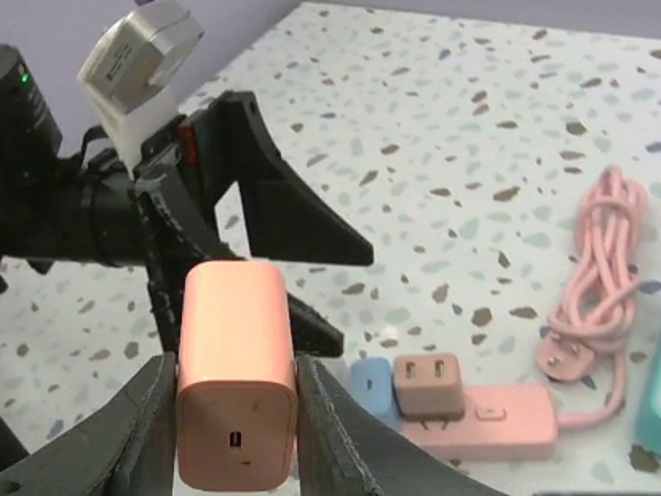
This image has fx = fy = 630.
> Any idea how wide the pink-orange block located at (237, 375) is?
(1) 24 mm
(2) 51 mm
(1)
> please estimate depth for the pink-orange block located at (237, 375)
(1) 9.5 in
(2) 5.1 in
(2)
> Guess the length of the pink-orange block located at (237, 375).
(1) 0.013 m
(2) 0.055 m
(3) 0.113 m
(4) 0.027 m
(2)
